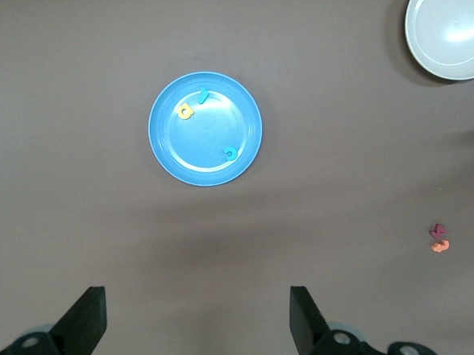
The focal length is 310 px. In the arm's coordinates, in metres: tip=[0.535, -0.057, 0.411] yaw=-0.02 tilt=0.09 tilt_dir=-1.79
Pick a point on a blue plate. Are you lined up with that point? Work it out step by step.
Blue plate: pixel (204, 125)
Spot straight below the gripper: (217, 169)
Offset right in the image ≈ -0.022 m
Offset up in the image ≈ 0.080 m
Image right, in the arm's axes = (cos(yaw), sin(yaw)) = (cos(-0.02), sin(-0.02)) = (1.000, -0.020)
Image up, in the arm's axes = (-sin(yaw), cos(yaw)) = (0.020, 1.000)
Move = offset right × image right + offset up × image up = -0.022 × (1.000, -0.020) + 0.080 × (0.020, 1.000) = (-0.020, 0.080) m
New position = tip + move = (0.535, -0.057) + (-0.020, 0.080) = (0.515, 0.023) m
Distance to move = √((-0.020)² + 0.080²) = 0.082 m
Lined up (within 0.02 m)? 0.082 ≥ 0.02, so no
